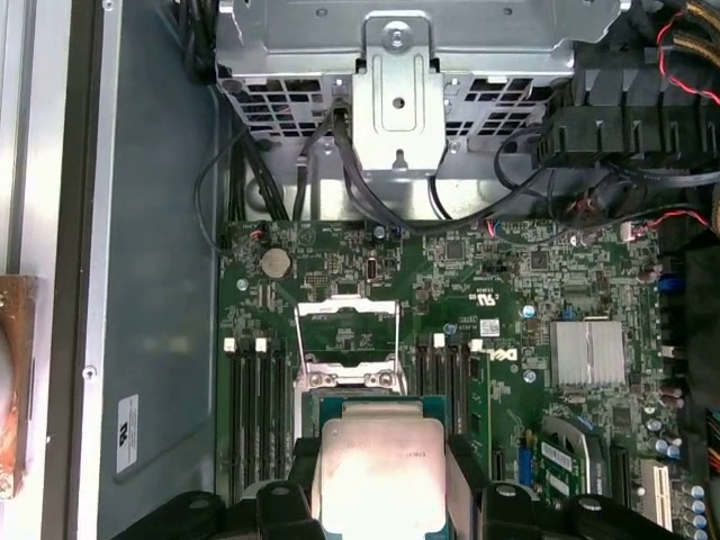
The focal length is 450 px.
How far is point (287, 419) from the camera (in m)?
0.298
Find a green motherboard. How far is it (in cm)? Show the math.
Location: (486, 304)
Edge pixels: (218, 357), (661, 367)
Apparent size = √((661 − 218)² + (367 − 357)²) = 443 px
Real size ≈ 29.9 cm
Distance = focal length × real size / apparent size = 450 × 29.9 / 443 = 30.4 cm
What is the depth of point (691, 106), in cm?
23.9
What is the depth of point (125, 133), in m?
0.177
